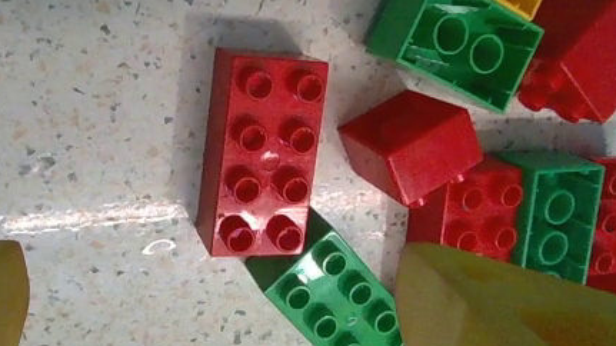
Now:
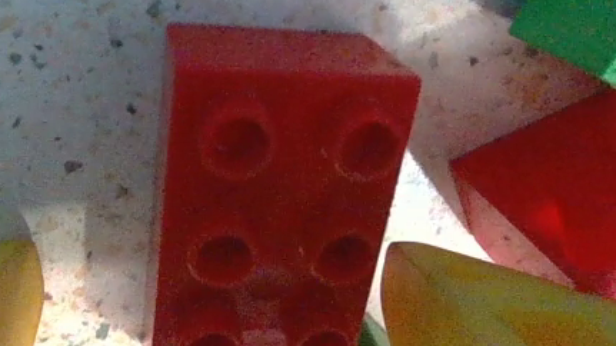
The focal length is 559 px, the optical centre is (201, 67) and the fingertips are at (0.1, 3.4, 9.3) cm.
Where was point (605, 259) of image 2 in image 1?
[402, 143]
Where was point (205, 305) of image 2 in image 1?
[242, 170]
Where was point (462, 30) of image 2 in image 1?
[346, 53]
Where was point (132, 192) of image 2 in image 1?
[195, 134]
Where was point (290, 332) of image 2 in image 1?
[280, 185]
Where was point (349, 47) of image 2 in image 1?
[298, 56]
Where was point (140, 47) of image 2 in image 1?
[203, 59]
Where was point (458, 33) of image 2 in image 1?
[345, 54]
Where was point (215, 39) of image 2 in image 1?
[239, 51]
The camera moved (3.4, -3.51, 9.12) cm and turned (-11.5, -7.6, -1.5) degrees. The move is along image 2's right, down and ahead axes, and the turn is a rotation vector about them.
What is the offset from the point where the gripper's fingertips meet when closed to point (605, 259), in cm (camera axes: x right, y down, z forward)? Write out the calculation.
In image 1: (402, 143)
Lens distortion: small
Without the rotation = (402, 143) rotated by (11.5, 7.6, 1.5) degrees = (488, 38)
Parallax in y = 38 − 259 = -221 px
Pixels from centre = 38 − 67 = -29 px
Depth = (focal length × move down − pixels from centre × move ahead) / parallax = (559 × (-3.51) − (-29) × 9.12) / (-221) = (-1962.09 − (-264.48)) / (-221) = -1697.61 / (-221) = 7.7 cm
Right of the camera = (x − centre x) × depth / focal length = (605 − 201) × 7.7 / 559 = 5.6 cm
Down from the camera = (y − centre y) × depth / focal length = (259 − 67) × 7.7 / 559 = 2.6 cm
From the fingertips = (right, down, depth) − fingertips = (5.6, 2.6, 7.7) − (0.1, 3.4, 9.3) = (5.5, -0.8, -1.6) cm
Between the fingers? no
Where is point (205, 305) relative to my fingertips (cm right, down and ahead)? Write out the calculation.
In image 1: (242, 170)
Lens distortion: small
Without the rotation = (242, 170) rotated by (11.5, 7.6, 1.5) degrees = (315, 59)
Parallax in y = 59 − 305 = -246 px
Pixels from centre = 59 − 67 = -8 px
Depth = (focal length × move down − pixels from centre × move ahead) / parallax = (559 × (-3.51) − (-8) × 9.12) / (-246) = (-1962.09 − (-72.96)) / (-246) = -1889.13 / (-246) = 7.7 cm
Right of the camera = (x − centre x) × depth / focal length = (205 − 201) × 7.7 / 559 = 0.1 cm
Down from the camera = (y − centre y) × depth / focal length = (305 − 67) × 7.7 / 559 = 3.3 cm
From the fingertips = (right, down, depth) − fingertips = (0.1, 3.3, 7.7) − (0.1, 3.4, 9.3) = (0.0, -0.1, -1.6) cm
Between the fingers? yes
